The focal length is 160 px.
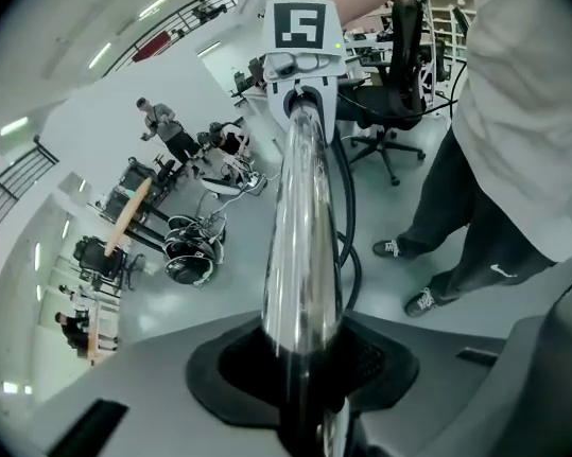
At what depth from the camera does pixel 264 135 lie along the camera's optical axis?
95.60 inches

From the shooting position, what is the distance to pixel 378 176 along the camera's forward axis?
1119mm

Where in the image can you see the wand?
(300, 250)

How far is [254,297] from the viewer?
1102mm

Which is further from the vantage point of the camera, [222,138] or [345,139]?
[222,138]

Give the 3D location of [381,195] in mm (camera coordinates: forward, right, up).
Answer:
(1035, 688, 243)

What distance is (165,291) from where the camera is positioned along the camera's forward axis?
64.98 inches

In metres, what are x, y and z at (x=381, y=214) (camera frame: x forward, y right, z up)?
(0.971, 0.642, 0.096)

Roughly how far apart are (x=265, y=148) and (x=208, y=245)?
1522mm

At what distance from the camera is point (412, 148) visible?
0.969m

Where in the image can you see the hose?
(348, 201)

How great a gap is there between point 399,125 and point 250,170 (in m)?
1.484

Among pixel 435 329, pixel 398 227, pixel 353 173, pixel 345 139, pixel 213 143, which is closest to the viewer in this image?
pixel 435 329

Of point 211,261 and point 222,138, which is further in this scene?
point 222,138

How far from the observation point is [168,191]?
324.1 cm

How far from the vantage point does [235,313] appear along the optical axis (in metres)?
1.105

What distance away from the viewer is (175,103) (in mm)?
2611

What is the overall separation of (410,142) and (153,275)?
352.1 cm

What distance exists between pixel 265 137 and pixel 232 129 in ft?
2.196
